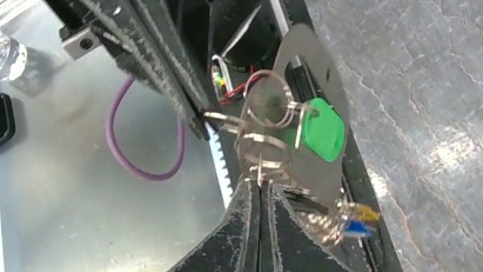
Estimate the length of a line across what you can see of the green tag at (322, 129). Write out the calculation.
Actual size: about 1.8 cm
Endpoints: (307, 145), (337, 115)
Size in pixels = sqrt((337 - 307)^2 + (145 - 115)^2) = 42 px
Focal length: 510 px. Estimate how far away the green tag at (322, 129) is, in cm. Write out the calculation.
Distance = focal length * actual size / size in pixels = 510 * 1.8 / 42 = 21.9 cm
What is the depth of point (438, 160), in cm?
46.1
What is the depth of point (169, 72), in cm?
18.1
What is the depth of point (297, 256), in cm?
9.1
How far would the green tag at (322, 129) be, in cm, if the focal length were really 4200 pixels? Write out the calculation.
Distance = focal length * actual size / size in pixels = 4200 * 1.8 / 42 = 180.0 cm
